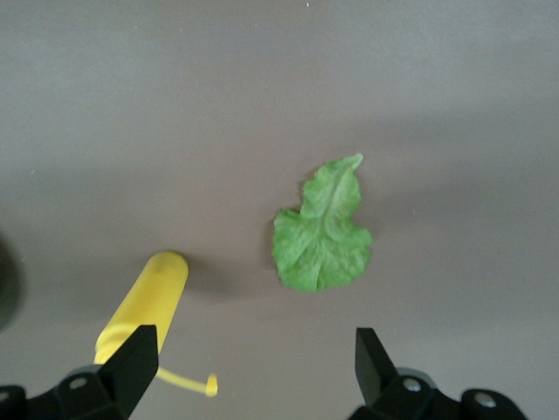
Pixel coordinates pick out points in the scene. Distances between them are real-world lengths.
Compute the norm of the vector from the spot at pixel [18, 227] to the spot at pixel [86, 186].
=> 0.090 m
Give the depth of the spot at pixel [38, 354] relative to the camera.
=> 0.415 m
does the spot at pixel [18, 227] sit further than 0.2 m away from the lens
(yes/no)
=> yes
